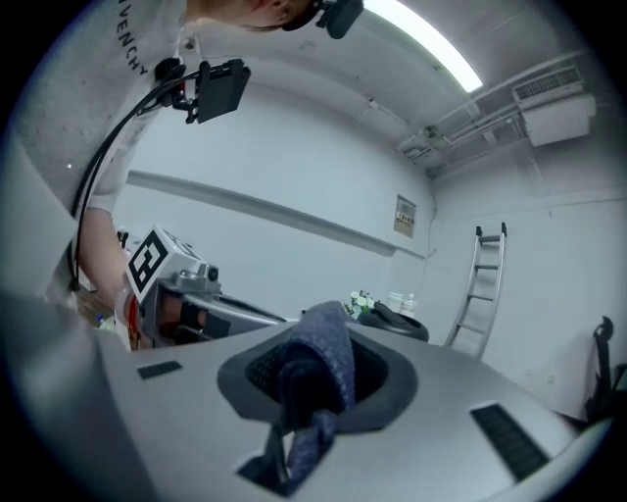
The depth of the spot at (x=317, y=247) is 1698 millimeters.
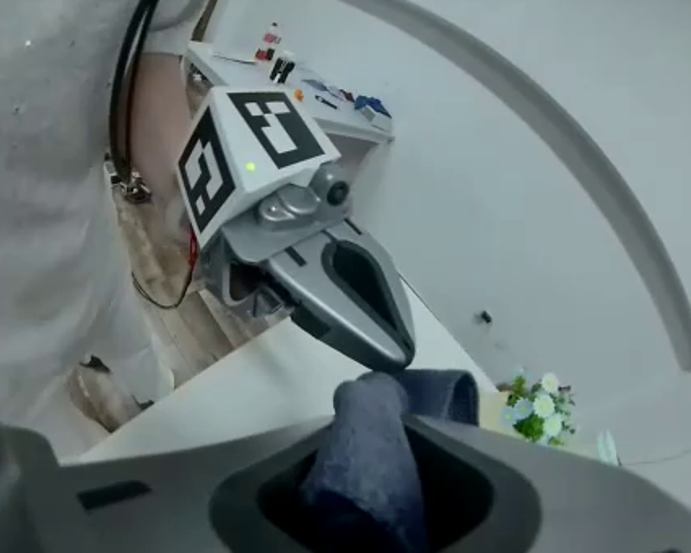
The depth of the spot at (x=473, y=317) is 1488 millimeters.
